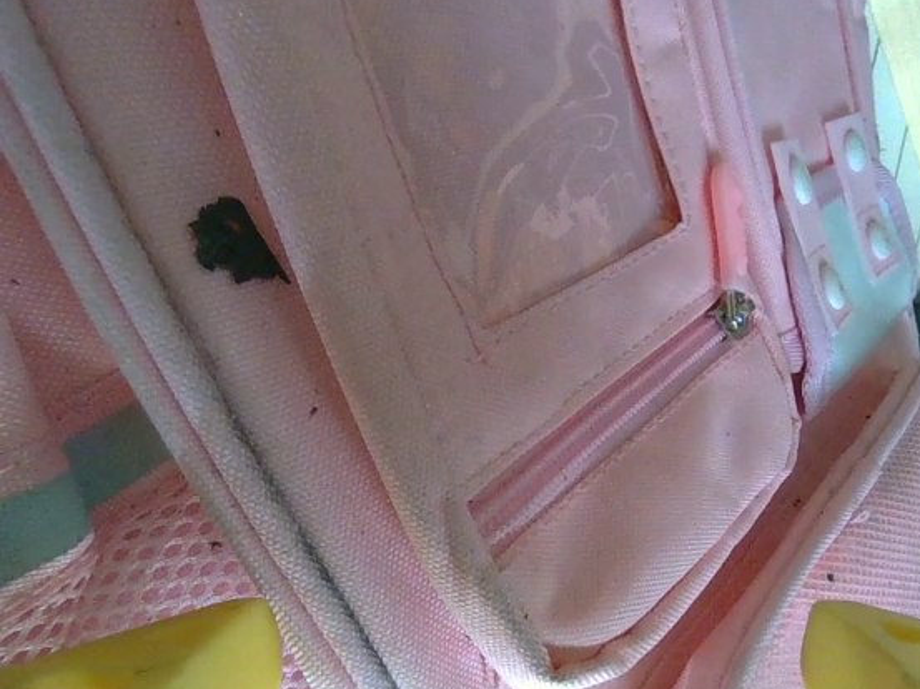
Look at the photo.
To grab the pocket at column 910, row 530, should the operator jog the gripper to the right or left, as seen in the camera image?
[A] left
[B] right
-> B
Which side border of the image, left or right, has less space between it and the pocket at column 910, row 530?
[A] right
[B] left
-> A
